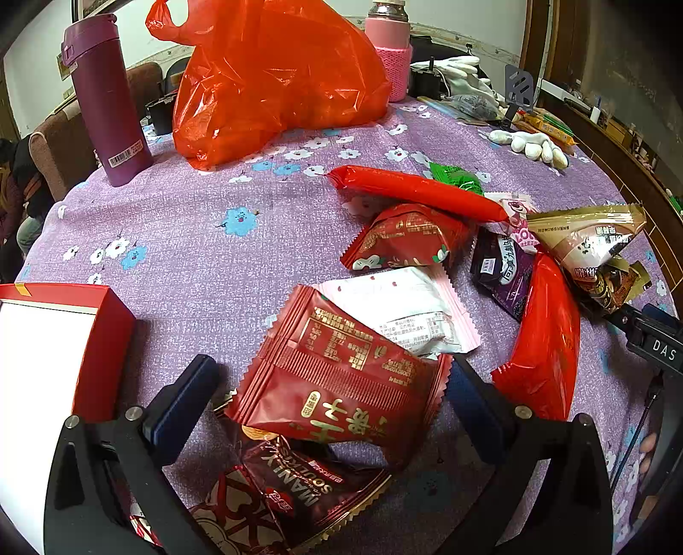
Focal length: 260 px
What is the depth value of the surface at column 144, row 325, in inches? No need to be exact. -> Around 5 inches.
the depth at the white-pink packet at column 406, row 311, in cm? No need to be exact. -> 11 centimeters from the camera.
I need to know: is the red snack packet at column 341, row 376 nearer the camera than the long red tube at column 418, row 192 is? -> yep
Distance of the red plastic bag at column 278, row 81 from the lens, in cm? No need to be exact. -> Around 19 centimeters.
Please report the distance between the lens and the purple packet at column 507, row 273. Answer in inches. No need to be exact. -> The depth is 5 inches.
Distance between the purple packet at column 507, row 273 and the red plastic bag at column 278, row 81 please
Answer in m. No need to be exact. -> Just about 0.24 meters.
